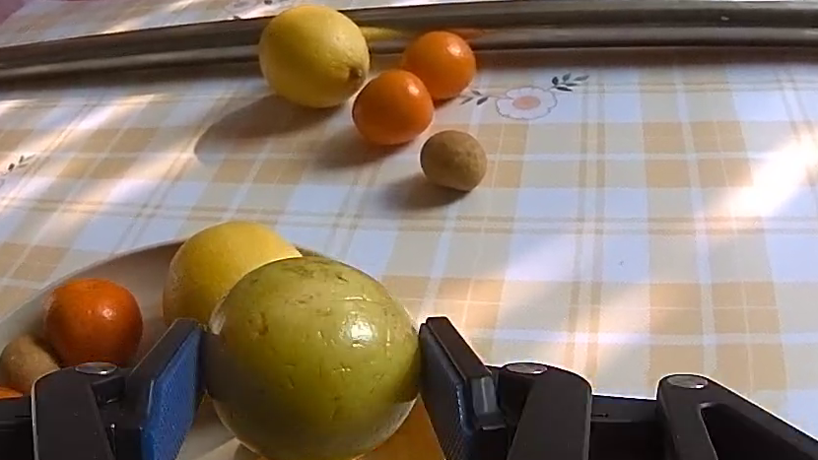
Operator: Not the length, the width: how wide is the lemon at <309, 49>?
Robot: 2 inches
Operator: Which is further into the scene, the lemon at <309, 49> or the green-yellow round fruit at <309, 352>?
Robot: The lemon
Operator: How far does the lemon at <309, 49> sit from the long metal pole at <737, 23>?
Robot: 9 inches
